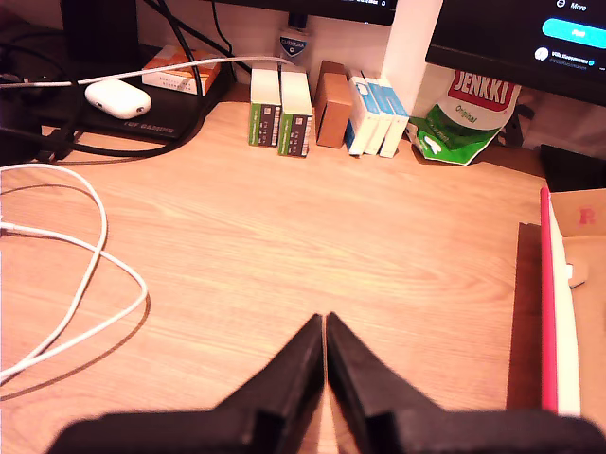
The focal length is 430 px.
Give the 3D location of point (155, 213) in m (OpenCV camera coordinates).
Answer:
(-0.132, -0.019, 0.359)

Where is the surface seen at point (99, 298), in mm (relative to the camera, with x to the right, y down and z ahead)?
(-139, 41, 280)

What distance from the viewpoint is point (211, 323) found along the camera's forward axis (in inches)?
10.92

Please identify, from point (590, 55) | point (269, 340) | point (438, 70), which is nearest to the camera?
point (269, 340)

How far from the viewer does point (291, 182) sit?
431 millimetres

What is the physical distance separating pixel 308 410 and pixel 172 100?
47.2cm

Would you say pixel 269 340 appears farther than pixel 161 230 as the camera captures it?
No

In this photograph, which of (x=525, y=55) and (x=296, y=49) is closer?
(x=525, y=55)

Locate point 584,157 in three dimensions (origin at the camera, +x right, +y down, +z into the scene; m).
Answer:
(0.365, -0.106, 0.580)

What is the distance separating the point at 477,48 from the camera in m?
0.44

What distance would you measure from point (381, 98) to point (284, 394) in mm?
482

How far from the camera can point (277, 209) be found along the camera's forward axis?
0.39m

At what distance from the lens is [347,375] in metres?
0.09

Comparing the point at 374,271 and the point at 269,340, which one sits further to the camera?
the point at 374,271

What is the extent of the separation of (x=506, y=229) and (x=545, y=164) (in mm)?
193

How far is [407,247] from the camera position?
375mm

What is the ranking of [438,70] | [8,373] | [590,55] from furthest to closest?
[438,70] → [590,55] → [8,373]

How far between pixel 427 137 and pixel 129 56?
1.263ft

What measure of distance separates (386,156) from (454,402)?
0.32 m

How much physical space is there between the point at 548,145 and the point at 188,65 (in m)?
0.48

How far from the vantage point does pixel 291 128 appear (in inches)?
17.64

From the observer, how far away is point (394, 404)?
0.08 m

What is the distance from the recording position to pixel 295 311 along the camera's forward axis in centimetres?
29.7
